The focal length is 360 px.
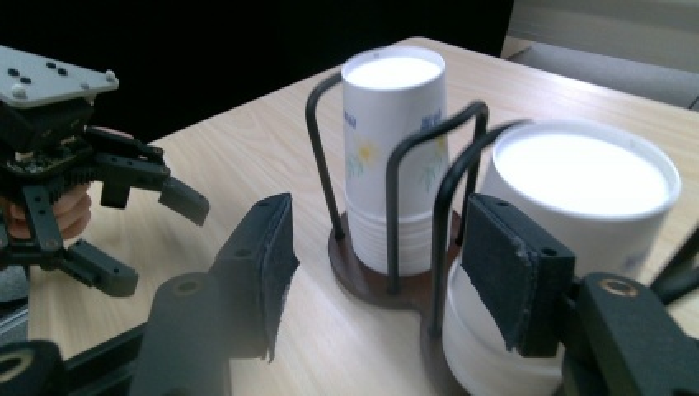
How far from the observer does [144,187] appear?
0.263m

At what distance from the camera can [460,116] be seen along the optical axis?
168 mm

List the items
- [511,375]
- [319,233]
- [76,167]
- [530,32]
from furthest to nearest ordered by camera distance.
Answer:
1. [530,32]
2. [319,233]
3. [76,167]
4. [511,375]

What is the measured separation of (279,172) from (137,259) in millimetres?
150

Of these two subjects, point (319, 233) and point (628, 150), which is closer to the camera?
point (628, 150)

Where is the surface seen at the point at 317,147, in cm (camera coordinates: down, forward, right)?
(-3.2, 22.8, -2.0)

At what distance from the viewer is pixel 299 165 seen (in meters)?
0.377

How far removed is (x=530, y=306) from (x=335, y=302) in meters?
0.189

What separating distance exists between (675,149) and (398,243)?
0.989 feet

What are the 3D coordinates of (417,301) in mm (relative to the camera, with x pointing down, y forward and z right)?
(66, 229, 44)

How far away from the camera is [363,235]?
235mm

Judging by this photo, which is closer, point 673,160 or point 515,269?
point 515,269

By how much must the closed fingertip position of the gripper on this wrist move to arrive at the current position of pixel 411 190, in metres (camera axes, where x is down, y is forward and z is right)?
(-0.010, 0.086, 0.026)

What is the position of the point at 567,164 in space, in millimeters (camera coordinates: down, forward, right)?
(-11, 116, 71)

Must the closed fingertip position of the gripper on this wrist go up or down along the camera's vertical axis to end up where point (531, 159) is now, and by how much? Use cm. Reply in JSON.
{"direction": "up", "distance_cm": 2.0}

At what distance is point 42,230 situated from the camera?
0.196m

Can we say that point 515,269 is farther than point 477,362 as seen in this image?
No

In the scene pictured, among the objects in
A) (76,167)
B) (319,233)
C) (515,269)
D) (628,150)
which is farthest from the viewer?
(319,233)

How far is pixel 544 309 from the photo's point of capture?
0.238 ft

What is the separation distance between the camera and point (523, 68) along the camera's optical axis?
1.564 ft

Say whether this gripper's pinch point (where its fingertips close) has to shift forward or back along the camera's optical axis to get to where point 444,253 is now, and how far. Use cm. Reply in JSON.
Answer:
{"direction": "forward", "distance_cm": 4.4}

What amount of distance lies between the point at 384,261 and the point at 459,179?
0.114 m

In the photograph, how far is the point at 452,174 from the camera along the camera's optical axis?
5.40 inches

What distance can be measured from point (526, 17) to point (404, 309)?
5.276 ft

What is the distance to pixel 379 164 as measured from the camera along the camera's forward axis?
0.191 metres

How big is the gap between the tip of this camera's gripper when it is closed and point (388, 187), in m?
0.067

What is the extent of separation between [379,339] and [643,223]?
16.3cm
